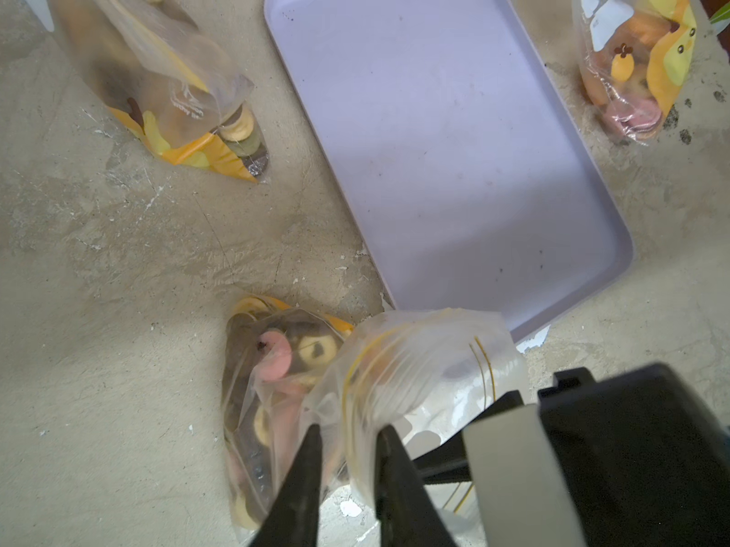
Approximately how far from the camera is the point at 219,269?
0.25 metres

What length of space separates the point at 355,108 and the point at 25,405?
340 mm

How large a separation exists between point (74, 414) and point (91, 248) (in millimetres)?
113

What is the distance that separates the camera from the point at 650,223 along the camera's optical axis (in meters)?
0.37

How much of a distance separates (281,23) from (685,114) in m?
0.50

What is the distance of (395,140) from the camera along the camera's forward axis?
300 millimetres

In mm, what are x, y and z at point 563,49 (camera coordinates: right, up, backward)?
(236, 251, -376)

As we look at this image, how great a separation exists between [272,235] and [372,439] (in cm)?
19.9

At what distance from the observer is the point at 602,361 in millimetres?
321

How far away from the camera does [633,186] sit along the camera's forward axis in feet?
1.21

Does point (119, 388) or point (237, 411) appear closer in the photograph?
point (237, 411)

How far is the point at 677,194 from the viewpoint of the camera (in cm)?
38.3

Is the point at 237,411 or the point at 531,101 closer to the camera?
the point at 237,411

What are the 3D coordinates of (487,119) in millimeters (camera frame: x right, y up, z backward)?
(128, 152, -330)

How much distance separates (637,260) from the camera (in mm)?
353

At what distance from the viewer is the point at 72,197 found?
8.97 inches

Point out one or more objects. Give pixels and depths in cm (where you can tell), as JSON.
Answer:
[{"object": "clear ziploc bag", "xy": [412, 360]}, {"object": "cookies", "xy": [278, 360], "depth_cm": 20.4}, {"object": "lilac tray", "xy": [435, 142], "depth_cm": 31.0}]

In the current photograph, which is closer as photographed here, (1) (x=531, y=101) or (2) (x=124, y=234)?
(2) (x=124, y=234)
